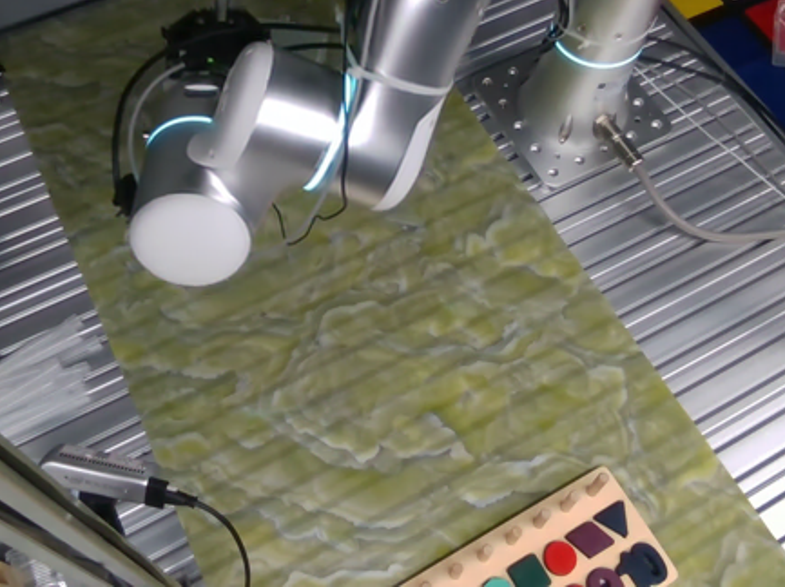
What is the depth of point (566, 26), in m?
1.056
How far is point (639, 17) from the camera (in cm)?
100.6
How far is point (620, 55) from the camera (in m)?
1.062
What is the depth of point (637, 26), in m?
1.021
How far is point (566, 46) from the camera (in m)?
1.077
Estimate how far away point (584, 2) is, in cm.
100.7
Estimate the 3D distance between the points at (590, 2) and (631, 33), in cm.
7.1
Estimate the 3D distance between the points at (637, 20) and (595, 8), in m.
0.055
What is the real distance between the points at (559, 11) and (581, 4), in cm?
5.3
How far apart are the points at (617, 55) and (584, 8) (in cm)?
8.5
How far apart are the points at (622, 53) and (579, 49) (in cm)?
5.5
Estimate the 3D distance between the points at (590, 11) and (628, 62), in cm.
11.0
